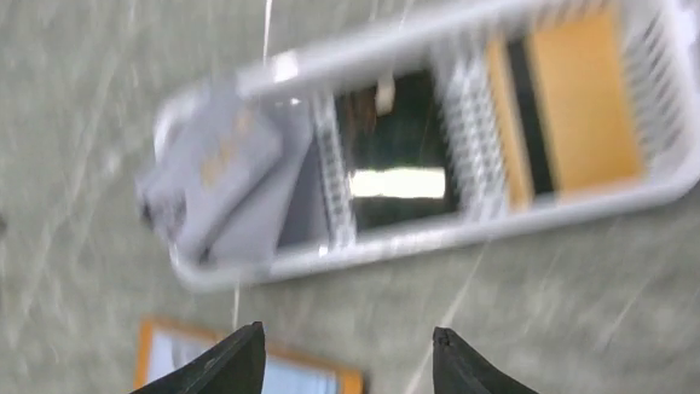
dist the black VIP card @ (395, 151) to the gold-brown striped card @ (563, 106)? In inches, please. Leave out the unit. 3.4
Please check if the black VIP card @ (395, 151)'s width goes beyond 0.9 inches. Yes
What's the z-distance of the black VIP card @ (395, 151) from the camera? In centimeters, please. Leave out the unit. 28.4
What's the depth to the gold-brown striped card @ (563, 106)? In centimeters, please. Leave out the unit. 25.0
